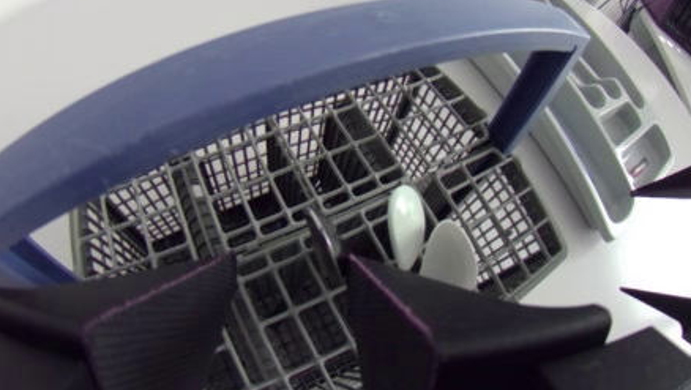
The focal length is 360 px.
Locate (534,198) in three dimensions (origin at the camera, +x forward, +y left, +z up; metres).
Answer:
(0.174, -0.102, -0.003)

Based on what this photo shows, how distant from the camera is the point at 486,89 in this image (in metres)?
0.381

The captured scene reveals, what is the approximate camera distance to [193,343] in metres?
0.080

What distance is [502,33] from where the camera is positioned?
0.245 ft

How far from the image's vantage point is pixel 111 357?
0.047 metres

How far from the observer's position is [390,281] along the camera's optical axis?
0.081 m

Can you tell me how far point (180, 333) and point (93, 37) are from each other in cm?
44.5

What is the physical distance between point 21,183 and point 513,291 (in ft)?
0.580

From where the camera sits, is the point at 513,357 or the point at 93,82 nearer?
the point at 513,357

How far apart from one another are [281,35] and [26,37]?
557 mm

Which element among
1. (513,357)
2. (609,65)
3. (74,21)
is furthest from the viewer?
(609,65)

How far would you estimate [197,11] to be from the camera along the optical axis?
14.77 inches

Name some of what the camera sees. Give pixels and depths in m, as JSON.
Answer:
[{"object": "blue handle", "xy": [262, 70], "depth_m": 0.055}]

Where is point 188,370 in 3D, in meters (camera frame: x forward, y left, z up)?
(0.077, 0.038, -0.045)

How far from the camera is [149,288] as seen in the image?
6.5 centimetres

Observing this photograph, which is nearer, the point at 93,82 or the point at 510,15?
the point at 510,15

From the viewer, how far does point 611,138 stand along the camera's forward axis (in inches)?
15.09

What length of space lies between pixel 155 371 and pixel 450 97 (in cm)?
19.4
